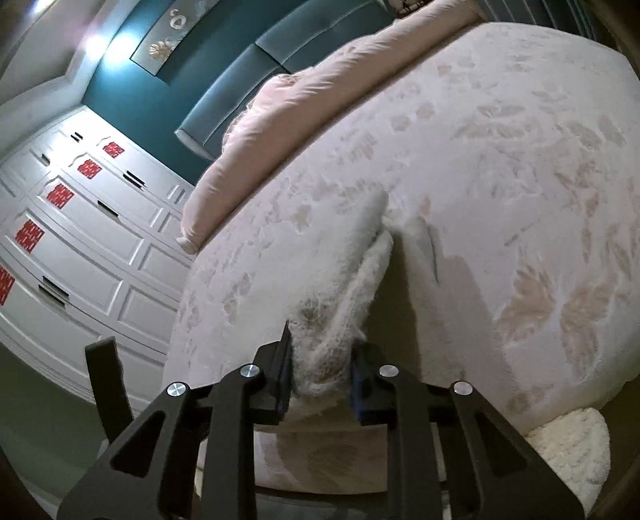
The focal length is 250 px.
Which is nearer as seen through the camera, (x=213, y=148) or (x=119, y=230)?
(x=119, y=230)

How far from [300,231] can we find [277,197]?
24.2 cm

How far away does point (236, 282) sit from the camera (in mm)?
571

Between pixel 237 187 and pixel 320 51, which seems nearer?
pixel 237 187

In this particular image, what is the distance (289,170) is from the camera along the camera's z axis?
2.391 ft

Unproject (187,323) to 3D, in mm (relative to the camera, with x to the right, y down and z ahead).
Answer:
(-423, 197, 690)

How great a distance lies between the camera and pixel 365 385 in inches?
2.90

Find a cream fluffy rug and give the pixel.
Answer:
(572,452)

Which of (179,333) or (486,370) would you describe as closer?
(486,370)

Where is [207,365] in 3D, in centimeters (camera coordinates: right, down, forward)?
(-24.6, 22.8, 46.7)

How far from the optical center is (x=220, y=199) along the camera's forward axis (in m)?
0.925

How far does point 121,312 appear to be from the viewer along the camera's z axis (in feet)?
3.649

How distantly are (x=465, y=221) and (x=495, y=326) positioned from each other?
12.2cm

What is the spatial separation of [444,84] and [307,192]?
0.428 m

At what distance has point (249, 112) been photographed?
1363 mm

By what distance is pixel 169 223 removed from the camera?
1745 millimetres

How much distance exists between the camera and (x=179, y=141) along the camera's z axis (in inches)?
69.84

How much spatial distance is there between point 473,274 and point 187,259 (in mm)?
1938
